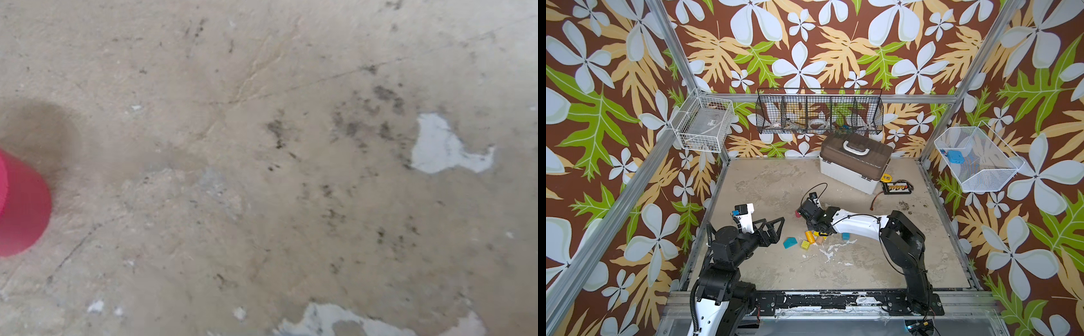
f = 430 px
Q: Check whether the distance from the camera to point (94,108) exceeds 20 cm. Yes or no?
A: No.
Q: Check whether the distance from the camera to point (142,52) exceeds 9 cm. Yes or no?
A: Yes.
Q: Check whether the distance from the camera to point (132,145) exceeds 8 cm. Yes or no?
A: Yes.
Q: Check whether the distance from the camera to point (120,258) exceeds 30 cm. Yes or no?
A: No.
Q: Check whether the distance from the camera to point (16,284) exceeds 6 cm. Yes or no?
A: Yes.
